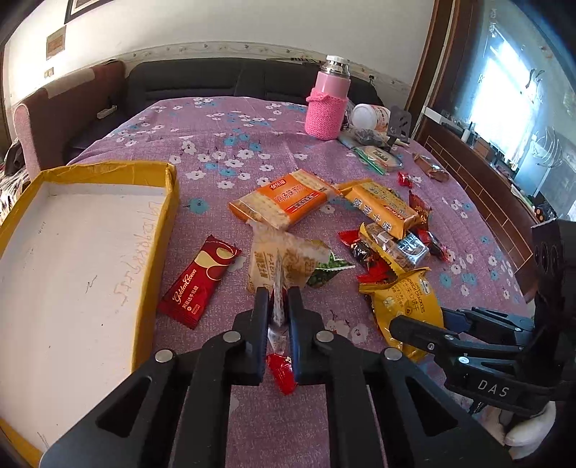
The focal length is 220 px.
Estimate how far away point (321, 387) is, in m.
0.13
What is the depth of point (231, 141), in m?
0.33
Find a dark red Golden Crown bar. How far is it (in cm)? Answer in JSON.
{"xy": [200, 283], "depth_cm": 16.8}
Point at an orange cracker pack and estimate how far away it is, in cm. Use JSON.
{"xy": [284, 203], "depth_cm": 23.7}
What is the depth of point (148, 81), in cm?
104.1
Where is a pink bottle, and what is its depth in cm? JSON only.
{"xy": [328, 104], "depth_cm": 37.6}
